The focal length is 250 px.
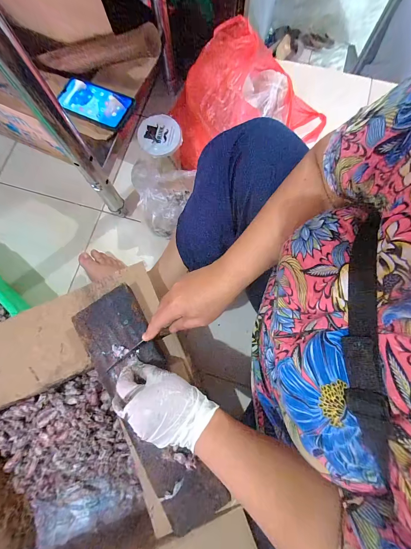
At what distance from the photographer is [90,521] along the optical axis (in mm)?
470

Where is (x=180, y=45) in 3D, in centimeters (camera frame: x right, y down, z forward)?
(-6.5, -57.8, 63.3)

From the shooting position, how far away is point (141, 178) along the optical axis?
0.55 meters

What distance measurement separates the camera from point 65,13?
1.762 feet

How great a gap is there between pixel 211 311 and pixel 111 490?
17.54 inches

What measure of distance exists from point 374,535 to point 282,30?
274.3 centimetres

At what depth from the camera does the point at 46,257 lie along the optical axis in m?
0.61

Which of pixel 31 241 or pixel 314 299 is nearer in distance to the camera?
pixel 314 299

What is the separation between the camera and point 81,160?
0.42 m

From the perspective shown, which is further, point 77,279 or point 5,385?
point 77,279

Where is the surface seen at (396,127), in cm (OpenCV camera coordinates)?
(15.0, -11.5, 19.6)

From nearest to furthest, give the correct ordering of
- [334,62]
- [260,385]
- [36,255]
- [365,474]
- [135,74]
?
[365,474] → [260,385] → [135,74] → [36,255] → [334,62]

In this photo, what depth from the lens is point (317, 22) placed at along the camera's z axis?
5.793 ft

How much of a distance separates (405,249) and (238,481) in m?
0.28

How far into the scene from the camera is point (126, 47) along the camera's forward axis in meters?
0.48

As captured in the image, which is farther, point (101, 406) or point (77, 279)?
point (77, 279)

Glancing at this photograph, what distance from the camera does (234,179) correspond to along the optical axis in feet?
1.42

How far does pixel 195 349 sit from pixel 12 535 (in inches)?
16.05

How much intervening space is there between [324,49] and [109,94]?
228.6 cm

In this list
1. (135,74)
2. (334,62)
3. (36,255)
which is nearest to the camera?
(135,74)

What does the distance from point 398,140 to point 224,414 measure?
331 mm

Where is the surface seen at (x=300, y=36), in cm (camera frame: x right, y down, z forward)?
(72.1, -179.5, 189.1)

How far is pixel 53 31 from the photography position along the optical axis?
1.992 ft
